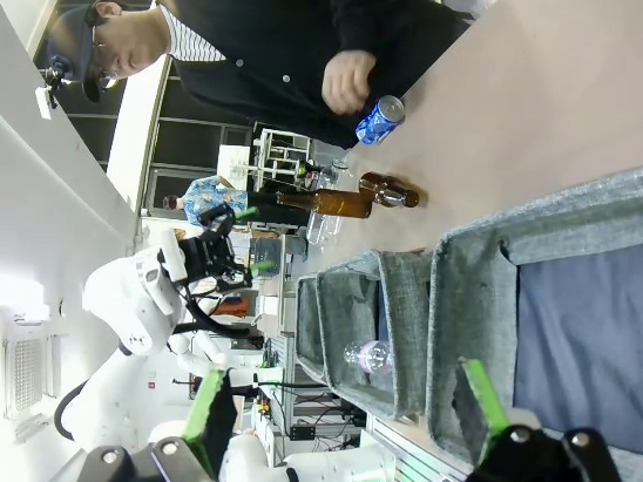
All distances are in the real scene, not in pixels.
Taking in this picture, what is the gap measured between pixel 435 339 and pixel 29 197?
3272 mm

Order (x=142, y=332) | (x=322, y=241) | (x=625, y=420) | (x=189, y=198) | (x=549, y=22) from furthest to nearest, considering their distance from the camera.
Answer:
1. (x=189, y=198)
2. (x=322, y=241)
3. (x=142, y=332)
4. (x=549, y=22)
5. (x=625, y=420)

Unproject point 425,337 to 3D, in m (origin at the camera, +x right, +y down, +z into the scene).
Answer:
(0.128, 0.118, 0.500)

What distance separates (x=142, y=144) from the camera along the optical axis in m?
5.36

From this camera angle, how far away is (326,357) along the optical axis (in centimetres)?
74.8

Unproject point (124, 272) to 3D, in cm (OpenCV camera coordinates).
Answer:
(-32.0, 5.0, 63.6)

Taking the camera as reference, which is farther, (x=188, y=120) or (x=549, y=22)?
(x=188, y=120)

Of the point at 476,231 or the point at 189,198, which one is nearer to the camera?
the point at 476,231

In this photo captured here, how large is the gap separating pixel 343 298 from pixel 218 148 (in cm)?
519.9

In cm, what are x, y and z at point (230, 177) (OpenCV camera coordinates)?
(-113.5, -79.1, 515.0)

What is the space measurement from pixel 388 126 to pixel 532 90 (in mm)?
367

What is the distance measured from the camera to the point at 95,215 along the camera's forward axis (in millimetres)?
4177

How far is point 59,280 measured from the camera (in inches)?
127.97

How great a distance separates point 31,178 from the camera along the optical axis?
2662 mm

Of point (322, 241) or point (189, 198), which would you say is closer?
point (322, 241)

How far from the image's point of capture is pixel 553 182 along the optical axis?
1.214 feet

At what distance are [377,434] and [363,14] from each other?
1.00 meters

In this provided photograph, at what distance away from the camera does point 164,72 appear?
17.615 feet

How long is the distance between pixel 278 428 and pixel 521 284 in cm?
247.4

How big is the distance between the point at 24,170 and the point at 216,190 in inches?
94.54

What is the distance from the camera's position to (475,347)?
42.9 cm

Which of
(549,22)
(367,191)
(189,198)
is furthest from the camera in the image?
(189,198)

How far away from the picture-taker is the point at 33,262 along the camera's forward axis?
108.37 inches
